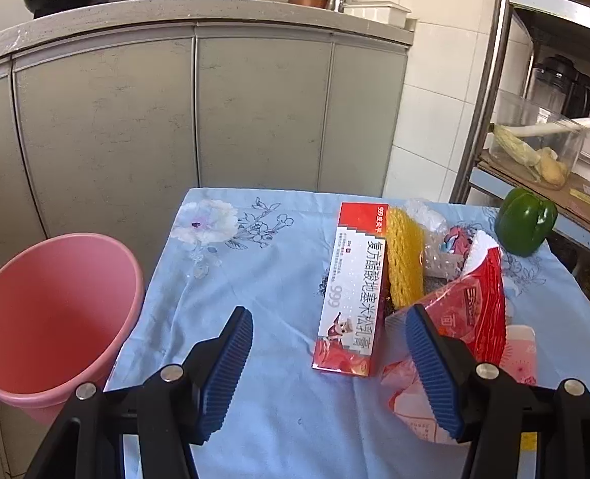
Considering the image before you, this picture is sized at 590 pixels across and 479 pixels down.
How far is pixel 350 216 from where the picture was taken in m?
0.249

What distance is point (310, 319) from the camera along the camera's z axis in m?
0.261

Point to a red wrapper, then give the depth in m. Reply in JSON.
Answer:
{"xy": [476, 299], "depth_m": 0.162}

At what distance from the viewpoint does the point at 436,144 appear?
99.6 centimetres

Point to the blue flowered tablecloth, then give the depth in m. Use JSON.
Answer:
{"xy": [282, 437], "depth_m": 0.174}

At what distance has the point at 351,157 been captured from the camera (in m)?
1.034

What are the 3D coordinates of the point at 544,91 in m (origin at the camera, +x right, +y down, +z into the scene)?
(0.604, -0.367, 0.528)

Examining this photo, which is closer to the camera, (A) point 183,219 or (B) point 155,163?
(A) point 183,219

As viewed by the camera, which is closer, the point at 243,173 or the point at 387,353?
the point at 387,353

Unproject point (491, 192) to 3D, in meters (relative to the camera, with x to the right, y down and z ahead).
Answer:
(0.383, -0.091, 0.526)

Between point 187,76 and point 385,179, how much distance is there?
2.944 feet

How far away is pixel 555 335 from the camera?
233 mm

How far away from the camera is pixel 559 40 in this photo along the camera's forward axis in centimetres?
49.8

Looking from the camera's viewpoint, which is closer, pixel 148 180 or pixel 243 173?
pixel 148 180

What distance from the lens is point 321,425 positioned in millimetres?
182

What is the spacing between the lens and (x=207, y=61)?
1.905ft

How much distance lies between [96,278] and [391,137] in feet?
3.579

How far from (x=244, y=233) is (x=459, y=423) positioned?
1.013ft

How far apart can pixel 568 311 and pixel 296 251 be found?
333 millimetres

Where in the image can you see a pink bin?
(52, 320)
